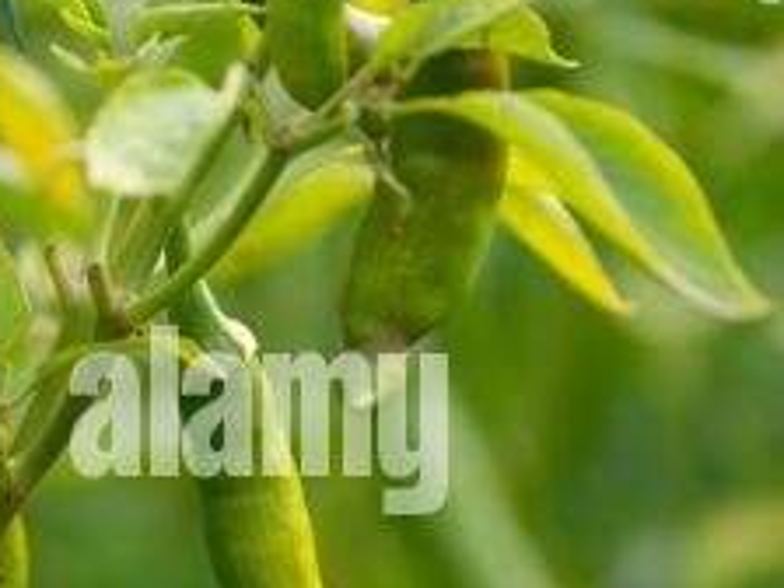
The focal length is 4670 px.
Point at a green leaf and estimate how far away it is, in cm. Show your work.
Position in the image: (621, 190)
Opposite edges: (467, 92), (764, 306)
Size in pixels = √((764 − 467)² + (306 − 92)²) = 366 px
Actual size ≈ 4.7 cm
Depth = focal length × actual size ÷ size in pixels = 4670 × 4.7 ÷ 366 = 60.0 cm
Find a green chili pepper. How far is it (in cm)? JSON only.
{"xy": [428, 152], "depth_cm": 60.8}
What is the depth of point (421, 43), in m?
0.59
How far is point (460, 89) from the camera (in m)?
0.61
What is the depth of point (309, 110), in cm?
60.5
